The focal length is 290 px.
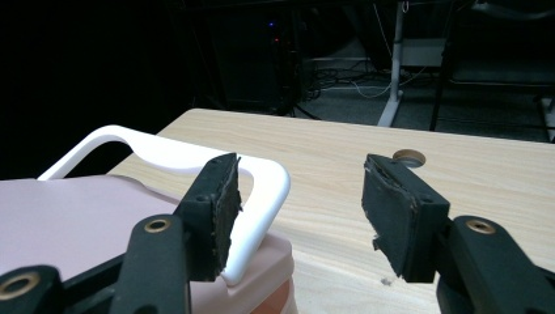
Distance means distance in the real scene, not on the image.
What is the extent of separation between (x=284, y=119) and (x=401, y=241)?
55.9cm

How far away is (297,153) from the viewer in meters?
0.522

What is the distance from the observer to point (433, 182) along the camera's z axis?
41.4 cm

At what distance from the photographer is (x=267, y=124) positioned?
0.620 metres

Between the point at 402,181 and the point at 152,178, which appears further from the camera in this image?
the point at 152,178

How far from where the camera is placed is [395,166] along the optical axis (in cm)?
9.0

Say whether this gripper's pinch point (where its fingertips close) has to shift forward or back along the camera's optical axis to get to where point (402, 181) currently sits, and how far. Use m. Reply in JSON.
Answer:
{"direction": "back", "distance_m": 0.032}

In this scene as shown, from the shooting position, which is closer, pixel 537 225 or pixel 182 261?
pixel 182 261

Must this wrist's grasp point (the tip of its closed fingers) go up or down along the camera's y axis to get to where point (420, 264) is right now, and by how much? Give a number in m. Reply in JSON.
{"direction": "down", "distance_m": 0.022}

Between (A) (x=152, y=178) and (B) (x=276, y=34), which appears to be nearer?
(A) (x=152, y=178)

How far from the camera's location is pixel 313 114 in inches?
73.51

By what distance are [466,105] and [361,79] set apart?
72.8 centimetres

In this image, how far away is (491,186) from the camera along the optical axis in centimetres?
39.0

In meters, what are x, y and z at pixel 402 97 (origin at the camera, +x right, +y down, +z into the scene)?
(0.813, -0.383, 1.837)

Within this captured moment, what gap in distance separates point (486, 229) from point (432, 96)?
6.587 ft

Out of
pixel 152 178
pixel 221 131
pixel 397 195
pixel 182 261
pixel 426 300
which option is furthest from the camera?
pixel 221 131

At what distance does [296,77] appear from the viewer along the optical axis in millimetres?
1814

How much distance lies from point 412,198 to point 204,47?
1.765 metres

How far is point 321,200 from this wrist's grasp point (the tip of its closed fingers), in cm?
32.2

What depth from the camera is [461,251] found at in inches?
2.32

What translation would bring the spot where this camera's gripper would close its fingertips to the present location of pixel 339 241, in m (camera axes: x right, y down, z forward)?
(0.072, 0.102, 0.252)

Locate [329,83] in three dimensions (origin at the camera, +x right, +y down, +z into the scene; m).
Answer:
(0.400, -0.563, 2.179)

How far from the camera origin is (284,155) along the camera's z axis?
52.6 centimetres

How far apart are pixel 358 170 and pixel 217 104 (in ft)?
4.780

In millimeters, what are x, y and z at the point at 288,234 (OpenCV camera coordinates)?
(16, 106, 387)

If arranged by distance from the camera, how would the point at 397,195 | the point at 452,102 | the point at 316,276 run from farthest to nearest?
the point at 452,102 > the point at 316,276 > the point at 397,195

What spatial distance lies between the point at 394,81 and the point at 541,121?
744mm
